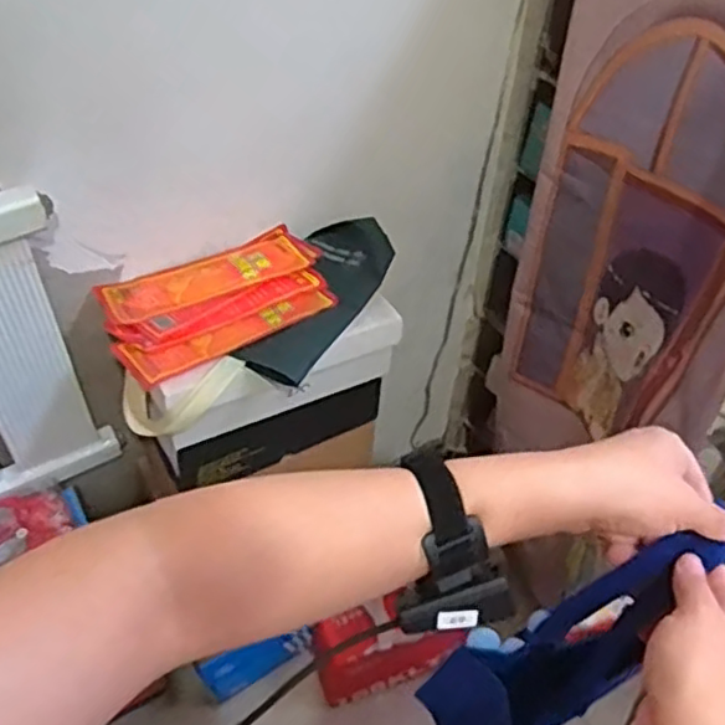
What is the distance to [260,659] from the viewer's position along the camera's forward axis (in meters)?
1.567

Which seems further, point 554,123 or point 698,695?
point 554,123

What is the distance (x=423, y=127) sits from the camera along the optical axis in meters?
1.201

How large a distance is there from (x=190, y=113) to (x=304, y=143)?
0.599 ft

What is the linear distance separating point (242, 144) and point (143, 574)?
77.7 centimetres

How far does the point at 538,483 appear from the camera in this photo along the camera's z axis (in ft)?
1.445

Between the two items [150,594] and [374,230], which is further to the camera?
[374,230]

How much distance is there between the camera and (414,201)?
1.296 metres

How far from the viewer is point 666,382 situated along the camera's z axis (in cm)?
113.0

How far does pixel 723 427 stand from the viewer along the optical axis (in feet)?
3.798

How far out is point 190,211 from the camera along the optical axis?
1.044 m

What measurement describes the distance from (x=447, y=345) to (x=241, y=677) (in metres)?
0.796

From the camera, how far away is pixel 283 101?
3.396 ft

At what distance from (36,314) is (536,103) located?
2.723 ft

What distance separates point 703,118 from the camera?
3.176 feet

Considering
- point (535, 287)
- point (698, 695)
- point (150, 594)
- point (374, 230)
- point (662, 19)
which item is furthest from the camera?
point (535, 287)

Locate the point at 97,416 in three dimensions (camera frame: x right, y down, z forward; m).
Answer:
(-0.396, 0.081, 1.157)

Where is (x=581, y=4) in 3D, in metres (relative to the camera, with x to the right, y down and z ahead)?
(0.290, -0.474, 1.023)

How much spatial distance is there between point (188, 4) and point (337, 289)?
39.8 cm

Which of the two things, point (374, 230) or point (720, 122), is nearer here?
point (720, 122)

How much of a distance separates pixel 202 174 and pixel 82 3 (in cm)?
28.0

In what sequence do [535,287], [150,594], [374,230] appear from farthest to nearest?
1. [535,287]
2. [374,230]
3. [150,594]

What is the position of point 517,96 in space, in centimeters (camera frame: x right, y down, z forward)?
(24.8, -42.7, 124.2)
